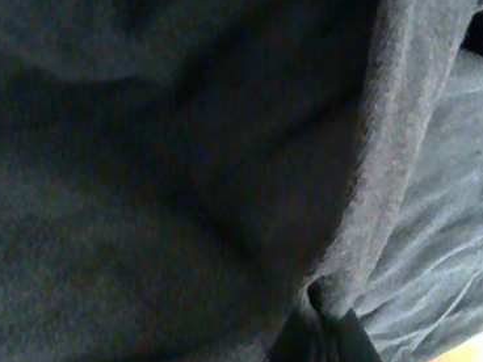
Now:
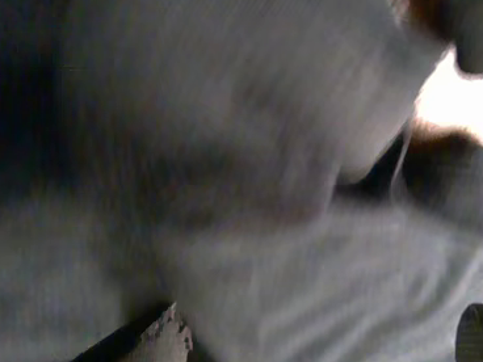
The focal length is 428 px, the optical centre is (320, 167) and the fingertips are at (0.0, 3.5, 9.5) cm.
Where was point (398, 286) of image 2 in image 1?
[475, 178]
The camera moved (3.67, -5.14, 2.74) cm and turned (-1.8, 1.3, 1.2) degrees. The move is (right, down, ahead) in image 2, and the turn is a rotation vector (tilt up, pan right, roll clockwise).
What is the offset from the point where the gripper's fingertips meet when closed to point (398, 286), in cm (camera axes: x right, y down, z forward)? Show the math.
In image 1: (475, 178)
Lens distortion: small
Without the rotation = (475, 178) rotated by (1.8, -1.3, -1.2) degrees = (464, 161)
Shift in y = 161 − 286 = -125 px
Pixels from centre = 161 − 167 = -6 px
Depth = (focal length × move down − pixels from centre × move ahead) ÷ shift = (428 × (-5.14) − (-6) × 2.74) ÷ (-125) = (-2199.92 − (-16.44)) ÷ (-125) = -2183.48 ÷ (-125) = 17.5 cm
Right of the camera = (x − centre x) × depth ÷ focal length = (398 − 320) × 17.5 ÷ 428 = 3.2 cm
Down from the camera = (y − centre y) × depth ÷ focal length = (286 − 167) × 17.5 ÷ 428 = 4.9 cm
Offset = (right, down, depth) − fingertips = (3.2, 4.9, 17.5) − (0.0, 3.5, 9.5) = (3.2, 1.4, 8.0) cm
Between the fingers? no
